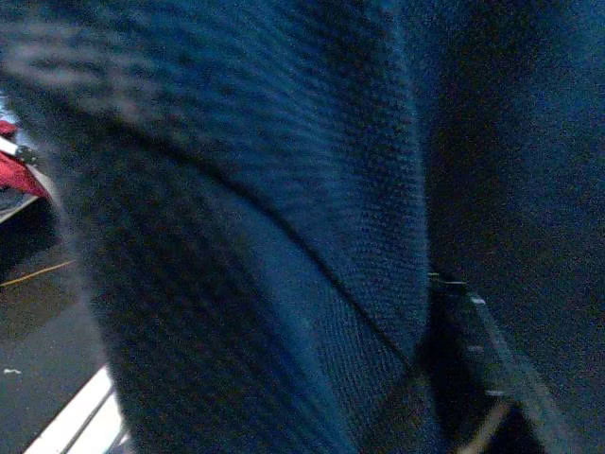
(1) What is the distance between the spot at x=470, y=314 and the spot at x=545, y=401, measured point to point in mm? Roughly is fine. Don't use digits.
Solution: Eighteen millimetres.
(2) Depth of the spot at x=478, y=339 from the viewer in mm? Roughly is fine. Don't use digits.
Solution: Seventy-one millimetres.
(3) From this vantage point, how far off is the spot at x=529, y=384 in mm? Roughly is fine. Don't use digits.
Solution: Sixty-four millimetres.
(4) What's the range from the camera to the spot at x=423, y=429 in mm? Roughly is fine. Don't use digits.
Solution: Seventy-five millimetres.
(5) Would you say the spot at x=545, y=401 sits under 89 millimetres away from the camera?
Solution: Yep.
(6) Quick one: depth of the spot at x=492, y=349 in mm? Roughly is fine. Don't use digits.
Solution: Sixty-nine millimetres.
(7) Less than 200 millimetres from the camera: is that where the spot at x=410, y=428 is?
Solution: Yep.
